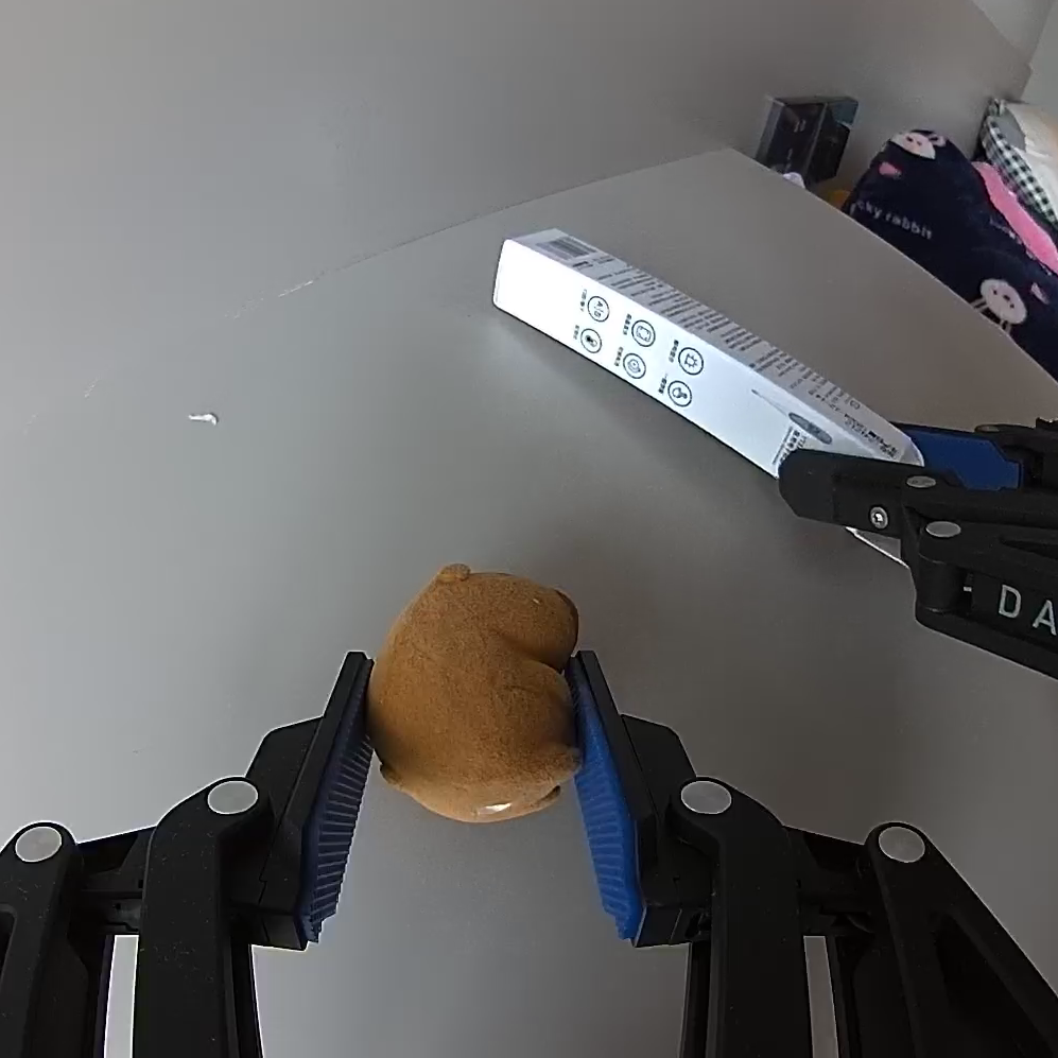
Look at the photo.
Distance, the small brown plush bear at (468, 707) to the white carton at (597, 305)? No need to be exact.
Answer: 140 mm
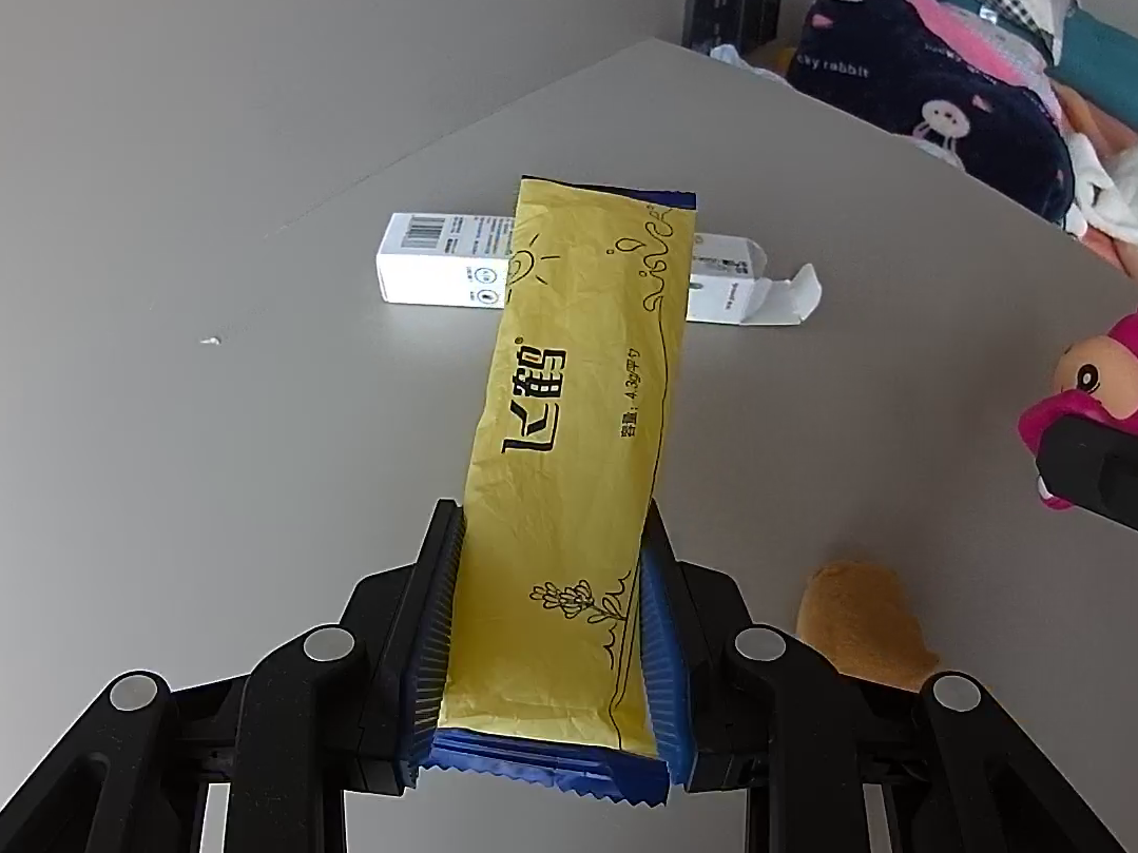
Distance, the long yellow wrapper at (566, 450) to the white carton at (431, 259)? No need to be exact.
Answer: 135 mm
